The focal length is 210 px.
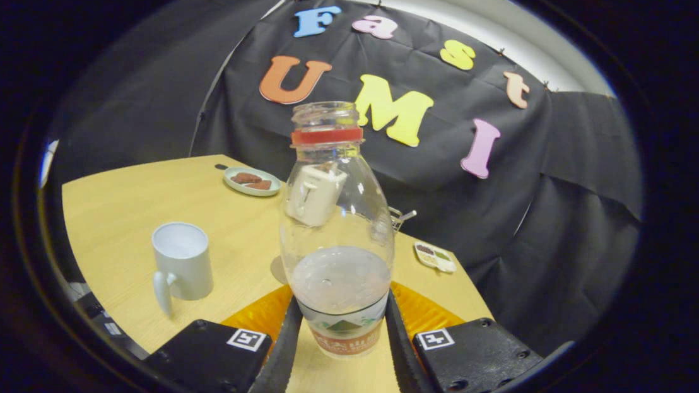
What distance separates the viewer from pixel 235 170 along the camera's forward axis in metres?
0.685

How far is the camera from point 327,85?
0.814 metres

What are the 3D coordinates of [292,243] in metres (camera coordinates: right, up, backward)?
(-0.026, -0.025, -0.091)

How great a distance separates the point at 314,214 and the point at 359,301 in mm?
56

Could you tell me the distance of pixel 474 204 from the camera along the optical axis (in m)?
0.827

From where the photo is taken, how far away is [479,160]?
0.791 metres

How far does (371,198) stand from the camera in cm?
9.2

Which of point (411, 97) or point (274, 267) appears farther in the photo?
point (411, 97)

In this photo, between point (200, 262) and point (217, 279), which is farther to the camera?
point (217, 279)

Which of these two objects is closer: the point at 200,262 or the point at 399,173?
the point at 200,262

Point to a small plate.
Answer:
(252, 182)

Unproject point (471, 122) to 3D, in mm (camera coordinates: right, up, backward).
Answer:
(559, 395, -771)

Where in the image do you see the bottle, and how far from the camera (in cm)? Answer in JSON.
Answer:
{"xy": [335, 223], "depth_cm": 8.6}

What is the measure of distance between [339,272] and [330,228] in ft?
0.080

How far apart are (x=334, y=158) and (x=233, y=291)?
291 mm

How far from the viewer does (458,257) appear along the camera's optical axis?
0.885 metres

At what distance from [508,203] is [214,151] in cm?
153.3

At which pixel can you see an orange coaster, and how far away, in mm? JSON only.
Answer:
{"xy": [260, 314], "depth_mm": 89}

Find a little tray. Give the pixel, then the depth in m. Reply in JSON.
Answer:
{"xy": [434, 256], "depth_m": 0.615}

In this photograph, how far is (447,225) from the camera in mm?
859

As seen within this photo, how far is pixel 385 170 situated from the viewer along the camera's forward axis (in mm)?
837
